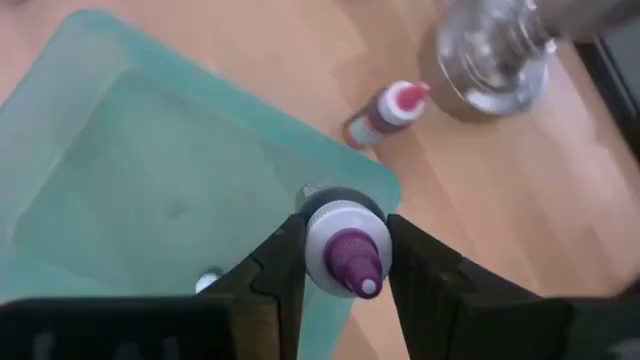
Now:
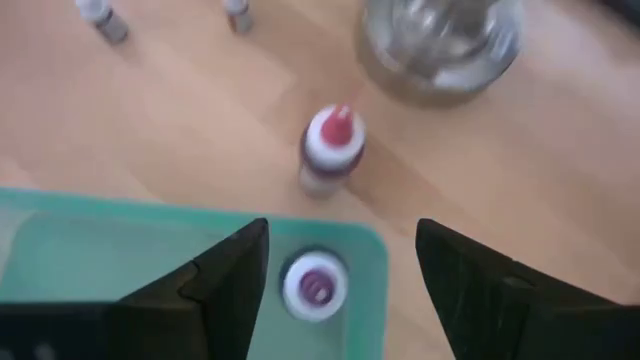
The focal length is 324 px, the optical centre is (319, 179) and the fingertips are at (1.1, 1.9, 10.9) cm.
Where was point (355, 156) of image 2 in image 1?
[410, 122]
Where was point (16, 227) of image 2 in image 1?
[116, 76]
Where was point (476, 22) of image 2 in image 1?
[514, 68]
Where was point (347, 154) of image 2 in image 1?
[407, 117]
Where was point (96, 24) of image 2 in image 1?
out of view
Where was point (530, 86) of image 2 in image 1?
[530, 132]
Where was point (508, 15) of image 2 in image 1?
[538, 74]
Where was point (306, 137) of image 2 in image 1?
[381, 95]
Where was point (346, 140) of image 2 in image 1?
[411, 107]
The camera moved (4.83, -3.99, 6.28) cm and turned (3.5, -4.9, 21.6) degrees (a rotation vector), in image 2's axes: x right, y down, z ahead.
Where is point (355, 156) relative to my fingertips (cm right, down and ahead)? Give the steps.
In image 1: (410, 122)
Lens distortion: small
With the camera's turn undone = (410, 122) rotated by (-3.5, 4.9, -21.6) degrees = (414, 106)
Parallax in x = 414 − 355 = 59 px
Pixels from centre = 414 − 319 = 95 px
Depth = (focal length × move right − pixels from centre × move ahead) / parallax = (324 × 4.83 − 95 × 6.28) / 59 = (1564.92 − 596.6) / 59 = 968.32 / 59 = 16.4 cm
Right of the camera = (x − centre x) × depth / focal length = (355 − 319) × 16.4 / 324 = 1.8 cm
Down from the camera = (y − centre y) × depth / focal length = (156 − 179) × 16.4 / 324 = -1.2 cm
From the fingertips = (right, down, depth) − fingertips = (1.8, -1.2, 16.4) − (1.1, 1.9, 10.9) = (0.7, -3.1, 5.5) cm
Between the fingers? no
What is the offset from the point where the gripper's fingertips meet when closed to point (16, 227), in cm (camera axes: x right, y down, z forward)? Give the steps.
In image 1: (116, 76)
Lens distortion: small
With the camera's turn undone = (116, 76) rotated by (-3.5, 4.9, -21.6) degrees = (136, 173)
Parallax in x = 136 − 16 = 120 px
Pixels from centre = 136 − 319 = -183 px
Depth = (focal length × move right − pixels from centre × move ahead) / parallax = (324 × 4.83 − (-183) × 6.28) / 120 = (1564.92 − (-1149.24)) / 120 = 2714.16 / 120 = 22.6 cm
Right of the camera ≈ -21.3 cm
Down from the camera ≈ 3.4 cm
From the fingertips = (right, down, depth) − fingertips = (-21.3, 3.4, 22.6) − (1.1, 1.9, 10.9) = (-22.4, 1.5, 11.7) cm
Between the fingers? no
